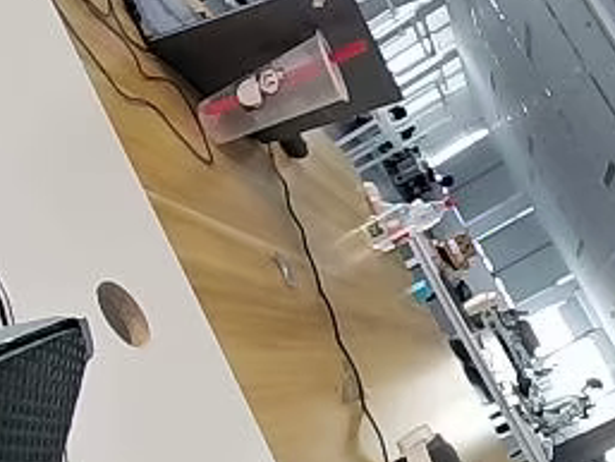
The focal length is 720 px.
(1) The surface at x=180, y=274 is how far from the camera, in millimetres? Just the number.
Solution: 574
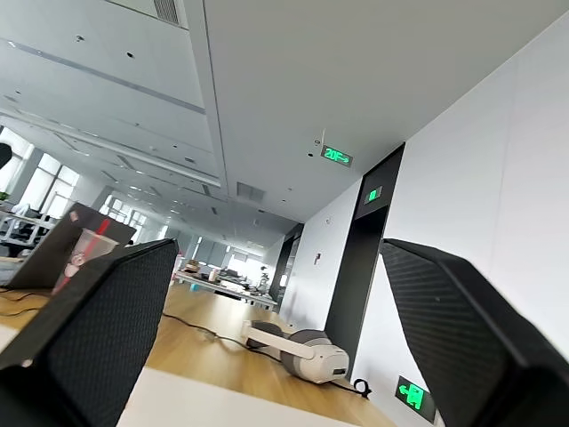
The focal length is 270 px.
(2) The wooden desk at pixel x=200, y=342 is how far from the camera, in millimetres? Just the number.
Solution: 643
